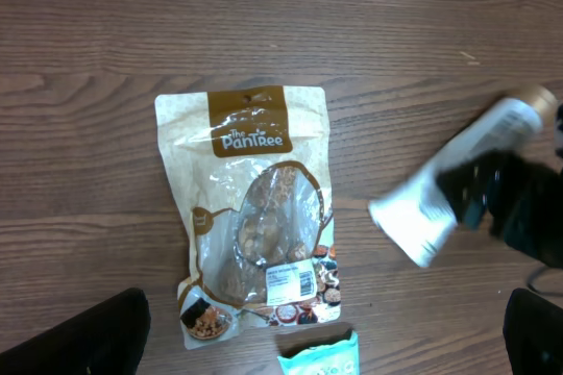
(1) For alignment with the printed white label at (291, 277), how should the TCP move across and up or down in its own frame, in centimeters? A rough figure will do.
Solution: 3 left, 14 down
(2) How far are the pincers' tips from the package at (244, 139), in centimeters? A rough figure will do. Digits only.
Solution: 22
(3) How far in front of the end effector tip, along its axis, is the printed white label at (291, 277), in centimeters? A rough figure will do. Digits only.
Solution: 18
